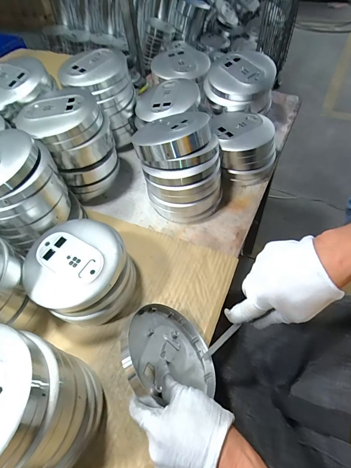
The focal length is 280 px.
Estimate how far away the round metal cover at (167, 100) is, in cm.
59.1
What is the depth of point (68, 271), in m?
0.38
